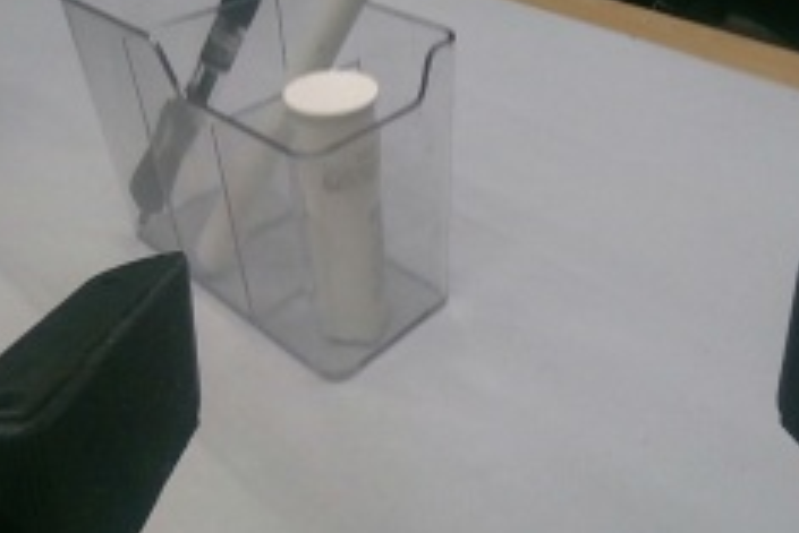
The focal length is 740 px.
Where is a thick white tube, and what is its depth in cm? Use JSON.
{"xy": [331, 100], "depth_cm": 20.3}
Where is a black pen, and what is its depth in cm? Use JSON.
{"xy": [175, 134], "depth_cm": 23.0}
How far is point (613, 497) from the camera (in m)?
0.207
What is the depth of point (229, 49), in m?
0.258
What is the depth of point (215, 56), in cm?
25.7
